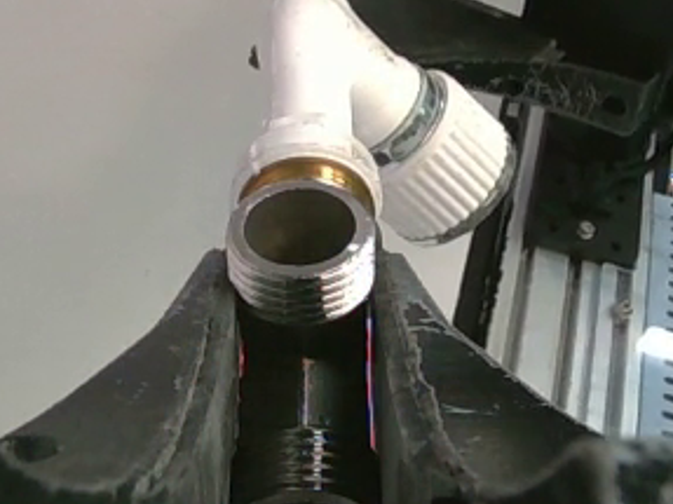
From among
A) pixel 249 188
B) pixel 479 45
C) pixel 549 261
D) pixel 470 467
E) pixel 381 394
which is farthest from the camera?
pixel 549 261

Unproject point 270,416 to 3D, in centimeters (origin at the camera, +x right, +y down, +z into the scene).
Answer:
(-0.9, 2.2, 12.4)

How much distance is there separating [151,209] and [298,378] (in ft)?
1.449

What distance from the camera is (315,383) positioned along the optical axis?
0.126 meters

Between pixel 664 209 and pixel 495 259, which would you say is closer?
pixel 495 259

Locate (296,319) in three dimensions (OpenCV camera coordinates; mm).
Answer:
(-6, 9, 127)

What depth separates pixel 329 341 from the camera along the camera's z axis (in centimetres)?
13.0

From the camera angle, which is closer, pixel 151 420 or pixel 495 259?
pixel 151 420

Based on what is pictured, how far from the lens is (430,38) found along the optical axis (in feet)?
0.911

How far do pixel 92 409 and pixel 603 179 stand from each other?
1.772 feet

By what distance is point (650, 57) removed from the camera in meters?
0.280

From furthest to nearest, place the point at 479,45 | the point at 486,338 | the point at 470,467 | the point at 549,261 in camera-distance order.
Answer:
1. the point at 549,261
2. the point at 486,338
3. the point at 479,45
4. the point at 470,467

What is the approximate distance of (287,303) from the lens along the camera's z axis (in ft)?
0.414

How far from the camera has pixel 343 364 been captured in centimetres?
13.0

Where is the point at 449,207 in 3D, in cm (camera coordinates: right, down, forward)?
(2.8, -1.1, 22.5)

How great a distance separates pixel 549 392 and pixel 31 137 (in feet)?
1.149

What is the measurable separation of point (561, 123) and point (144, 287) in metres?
0.288

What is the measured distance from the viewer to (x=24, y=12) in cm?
63.3

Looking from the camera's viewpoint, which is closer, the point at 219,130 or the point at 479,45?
the point at 479,45

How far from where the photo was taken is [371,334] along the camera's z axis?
5.28 inches

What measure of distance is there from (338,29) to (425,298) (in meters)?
0.090

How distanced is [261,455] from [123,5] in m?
0.585

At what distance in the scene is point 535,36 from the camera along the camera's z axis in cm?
28.6
